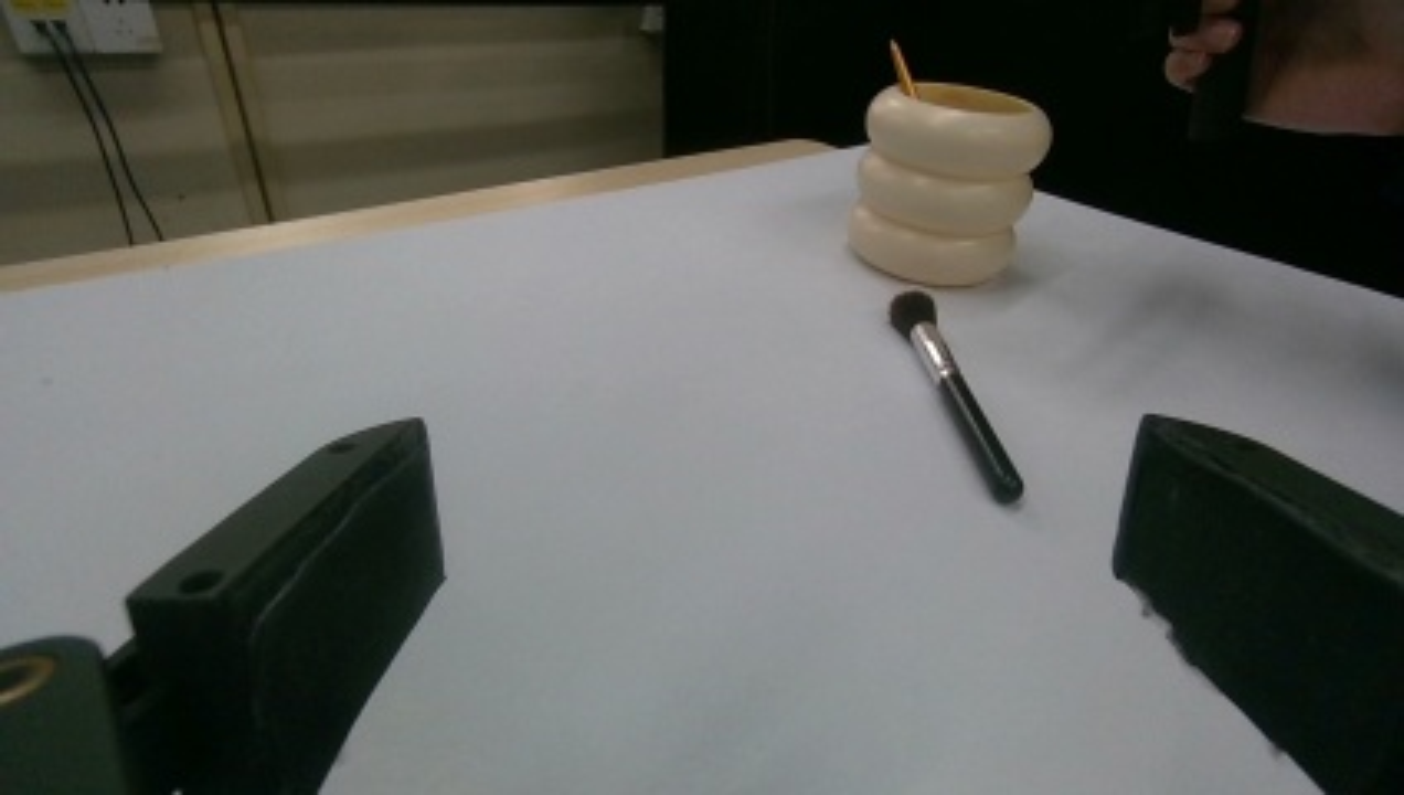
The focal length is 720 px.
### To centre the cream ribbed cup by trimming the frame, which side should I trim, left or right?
Left.

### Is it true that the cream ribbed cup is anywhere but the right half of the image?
No.

